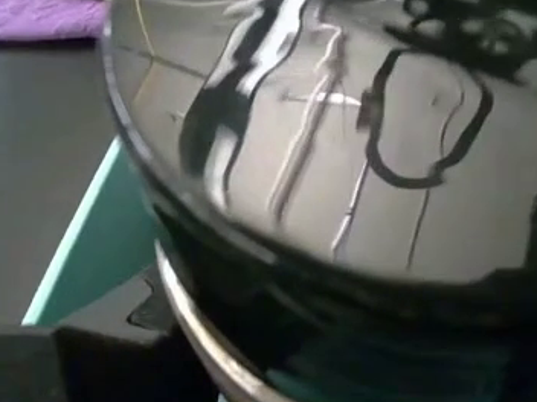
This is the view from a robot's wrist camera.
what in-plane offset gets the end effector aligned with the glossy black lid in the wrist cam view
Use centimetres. right 1.1 and up 4.2
